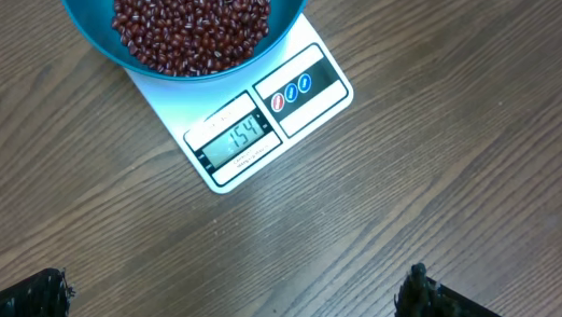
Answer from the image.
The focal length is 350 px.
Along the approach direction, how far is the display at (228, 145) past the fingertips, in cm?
20.9 cm more.
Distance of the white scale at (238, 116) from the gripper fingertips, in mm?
About 218 mm straight-line.
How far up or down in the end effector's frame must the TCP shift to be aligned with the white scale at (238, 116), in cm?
Shift 2.2 cm down.
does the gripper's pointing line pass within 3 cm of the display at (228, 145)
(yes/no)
No
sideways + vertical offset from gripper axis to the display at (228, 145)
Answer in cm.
Go 0.8 cm left and 4.5 cm down.
